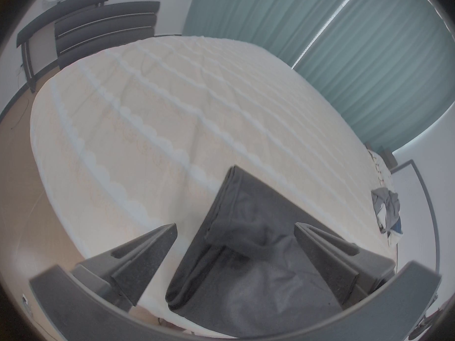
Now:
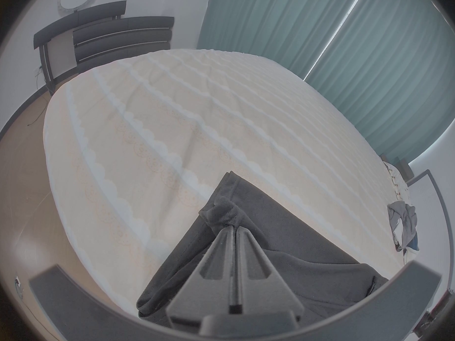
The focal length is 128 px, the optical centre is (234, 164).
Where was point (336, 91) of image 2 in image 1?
[324, 80]
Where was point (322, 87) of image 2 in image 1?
[310, 75]
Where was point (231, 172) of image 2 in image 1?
[235, 166]
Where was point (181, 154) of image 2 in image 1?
[186, 150]
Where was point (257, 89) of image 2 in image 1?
[250, 80]
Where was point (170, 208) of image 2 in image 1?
[183, 204]
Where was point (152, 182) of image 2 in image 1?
[162, 179]
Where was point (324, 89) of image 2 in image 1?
[312, 78]
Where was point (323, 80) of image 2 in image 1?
[312, 69]
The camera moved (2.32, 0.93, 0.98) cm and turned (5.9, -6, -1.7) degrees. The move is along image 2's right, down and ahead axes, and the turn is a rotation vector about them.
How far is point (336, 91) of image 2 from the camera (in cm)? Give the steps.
Match in image 1: (324, 80)
Lens distortion: too large to triangulate
Estimated depth: about 101.4 cm
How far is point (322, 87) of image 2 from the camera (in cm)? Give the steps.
Match in image 1: (310, 75)
Lens distortion: too large to triangulate
Estimated depth: about 108.1 cm
